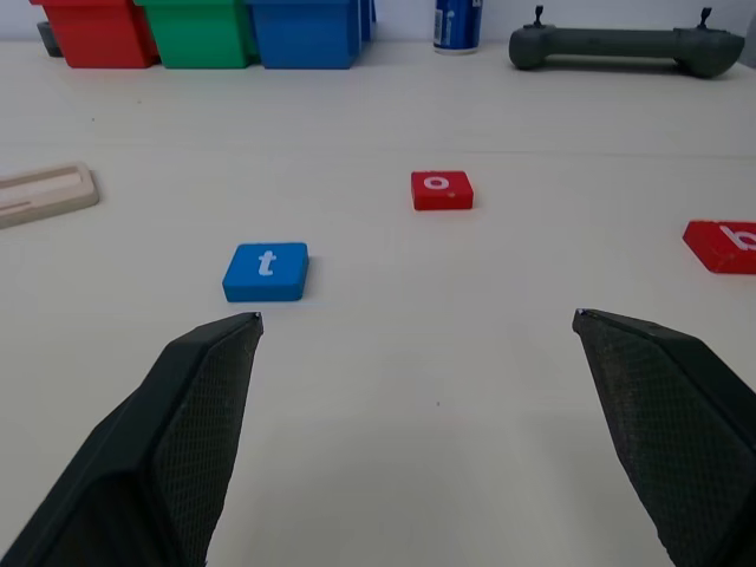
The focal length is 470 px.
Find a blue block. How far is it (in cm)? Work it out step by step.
Location: (266, 272)
Edge pixels: (227, 272), (306, 272)
Size in pixels = 306 - 227 = 79 px
True size ≈ 3.1 cm
Distance = focal length × true size / size in pixels = 470 × 3.1 / 79 = 18.4 cm
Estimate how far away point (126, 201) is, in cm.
25.8
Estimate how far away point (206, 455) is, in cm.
7.1
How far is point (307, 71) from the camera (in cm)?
49.7
